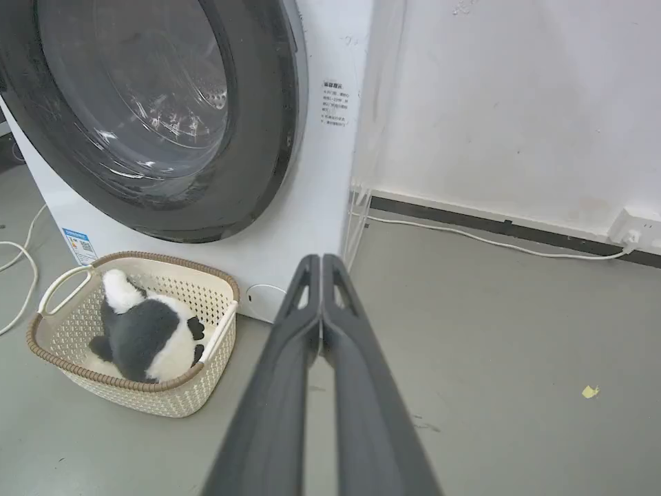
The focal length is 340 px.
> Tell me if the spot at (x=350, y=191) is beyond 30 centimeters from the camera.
Yes.
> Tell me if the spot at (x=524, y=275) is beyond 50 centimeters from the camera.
Yes.
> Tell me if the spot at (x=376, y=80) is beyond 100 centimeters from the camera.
No.
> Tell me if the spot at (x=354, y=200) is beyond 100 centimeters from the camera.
No.
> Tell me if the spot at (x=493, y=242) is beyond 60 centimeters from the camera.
Yes.
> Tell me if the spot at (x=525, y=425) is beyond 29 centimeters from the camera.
Yes.
